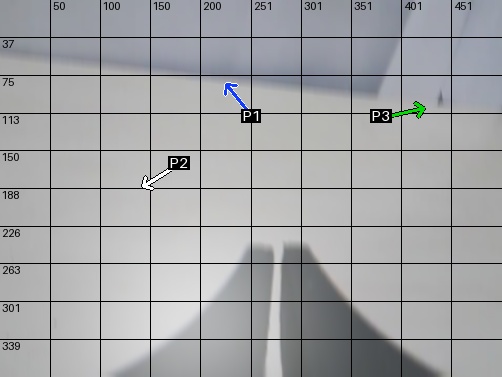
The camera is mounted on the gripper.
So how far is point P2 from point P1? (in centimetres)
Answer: 28.8 cm
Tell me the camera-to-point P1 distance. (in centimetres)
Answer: 68.1 cm
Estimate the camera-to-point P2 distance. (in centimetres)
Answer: 44.4 cm
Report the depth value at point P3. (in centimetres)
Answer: 72.3 cm
